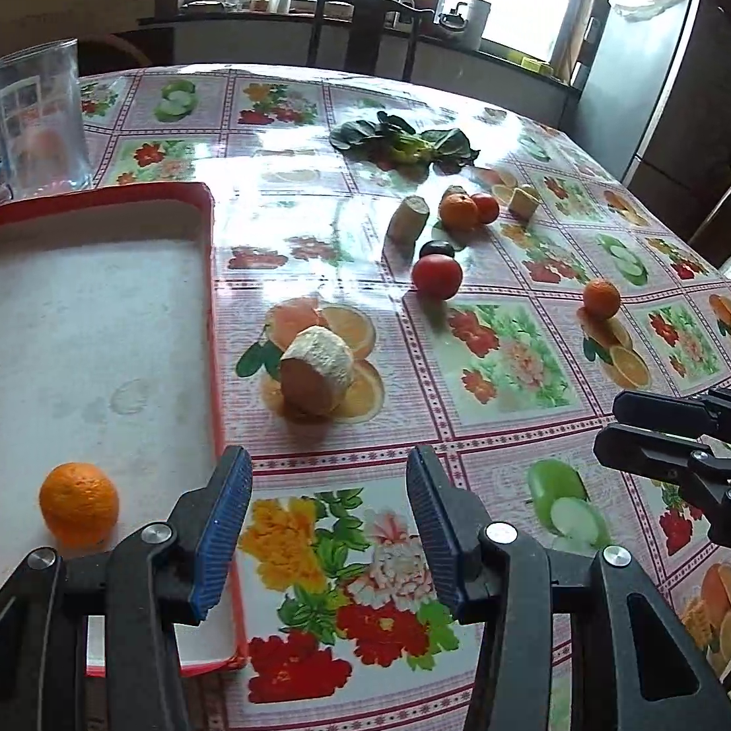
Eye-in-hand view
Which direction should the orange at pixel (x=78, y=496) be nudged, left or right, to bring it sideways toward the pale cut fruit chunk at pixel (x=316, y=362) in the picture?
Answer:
right
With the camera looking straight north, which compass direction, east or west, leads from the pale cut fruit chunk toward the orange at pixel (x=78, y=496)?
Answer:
west
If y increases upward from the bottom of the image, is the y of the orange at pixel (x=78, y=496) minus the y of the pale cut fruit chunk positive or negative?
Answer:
negative
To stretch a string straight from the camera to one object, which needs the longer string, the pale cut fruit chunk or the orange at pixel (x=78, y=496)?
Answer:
the pale cut fruit chunk
